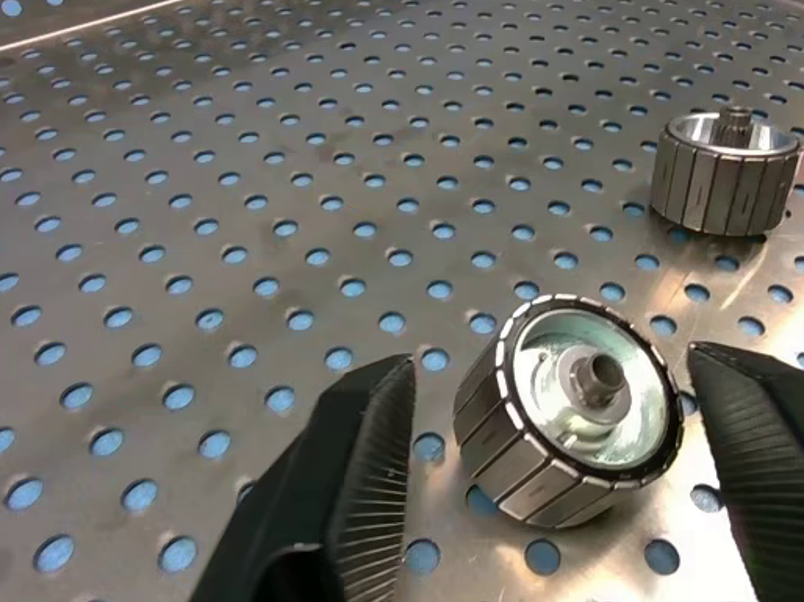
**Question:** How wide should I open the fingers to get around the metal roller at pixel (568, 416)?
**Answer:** 4.5 cm

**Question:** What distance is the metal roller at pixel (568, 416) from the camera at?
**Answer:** 11.2 cm

